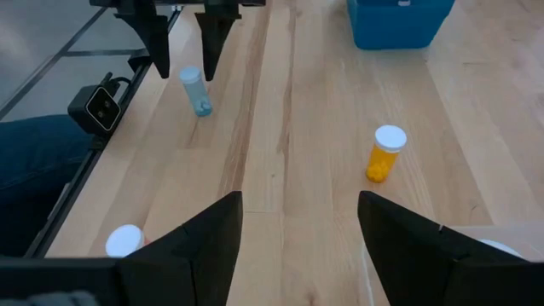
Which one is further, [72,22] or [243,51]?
[72,22]

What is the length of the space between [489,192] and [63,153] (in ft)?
1.731

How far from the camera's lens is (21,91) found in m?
1.906

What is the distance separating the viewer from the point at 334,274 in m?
0.230

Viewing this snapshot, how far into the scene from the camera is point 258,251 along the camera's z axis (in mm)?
248

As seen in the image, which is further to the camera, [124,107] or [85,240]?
[124,107]

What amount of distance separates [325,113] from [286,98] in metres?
0.058

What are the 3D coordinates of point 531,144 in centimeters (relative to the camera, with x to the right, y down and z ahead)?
(27.4, -0.9, 28.7)

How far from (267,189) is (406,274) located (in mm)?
216

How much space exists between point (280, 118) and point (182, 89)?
0.158 metres

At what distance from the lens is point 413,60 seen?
38.8cm

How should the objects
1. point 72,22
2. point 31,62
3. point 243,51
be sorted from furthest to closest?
1. point 72,22
2. point 31,62
3. point 243,51

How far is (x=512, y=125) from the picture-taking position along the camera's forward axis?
304 millimetres

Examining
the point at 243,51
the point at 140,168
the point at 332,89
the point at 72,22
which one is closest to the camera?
the point at 140,168

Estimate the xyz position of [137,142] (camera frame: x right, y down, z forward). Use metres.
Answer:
(-0.167, -0.013, 0.343)

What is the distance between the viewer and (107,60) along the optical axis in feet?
6.684

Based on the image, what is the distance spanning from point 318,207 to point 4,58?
9.915ft

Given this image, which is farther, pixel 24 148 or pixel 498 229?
pixel 24 148

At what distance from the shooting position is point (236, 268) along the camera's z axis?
0.788 ft

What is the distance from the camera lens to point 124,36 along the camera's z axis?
7.380 ft

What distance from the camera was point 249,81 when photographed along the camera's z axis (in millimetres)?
394

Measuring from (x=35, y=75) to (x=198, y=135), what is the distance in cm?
240.4

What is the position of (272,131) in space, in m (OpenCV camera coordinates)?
(0.001, -0.026, 0.333)
